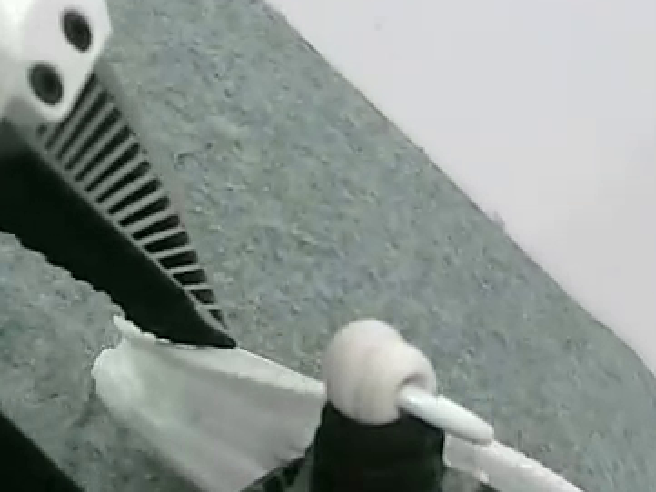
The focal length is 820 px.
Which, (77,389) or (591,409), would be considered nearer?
(77,389)

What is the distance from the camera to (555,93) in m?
0.495

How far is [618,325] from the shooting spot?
528mm

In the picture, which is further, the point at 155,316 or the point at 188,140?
the point at 188,140

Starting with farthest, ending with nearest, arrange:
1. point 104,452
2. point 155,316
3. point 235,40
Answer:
point 235,40, point 104,452, point 155,316

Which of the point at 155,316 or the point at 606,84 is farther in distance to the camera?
the point at 606,84

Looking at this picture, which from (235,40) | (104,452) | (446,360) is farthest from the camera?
(235,40)

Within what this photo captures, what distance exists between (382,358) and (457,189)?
0.433m

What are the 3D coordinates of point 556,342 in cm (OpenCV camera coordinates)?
(14.0, 5.9, 49.0)

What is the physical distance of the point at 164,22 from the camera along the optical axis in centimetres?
48.9

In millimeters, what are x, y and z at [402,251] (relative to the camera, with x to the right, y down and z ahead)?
(42, 3, 467)

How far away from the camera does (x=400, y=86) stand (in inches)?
21.43

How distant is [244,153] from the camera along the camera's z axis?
1.473 feet

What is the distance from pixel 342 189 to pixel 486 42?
131mm

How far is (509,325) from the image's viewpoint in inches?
18.71

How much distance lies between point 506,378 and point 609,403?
3.31 inches

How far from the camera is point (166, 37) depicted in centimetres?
48.1

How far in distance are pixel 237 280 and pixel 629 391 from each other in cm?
26.8

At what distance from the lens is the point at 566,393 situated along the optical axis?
0.461 metres

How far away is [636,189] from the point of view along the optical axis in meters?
0.490

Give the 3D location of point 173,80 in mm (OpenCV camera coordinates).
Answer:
(-80, -86, 458)

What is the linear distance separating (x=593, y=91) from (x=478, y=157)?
3.40 inches

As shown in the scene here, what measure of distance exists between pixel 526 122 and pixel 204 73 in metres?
0.194
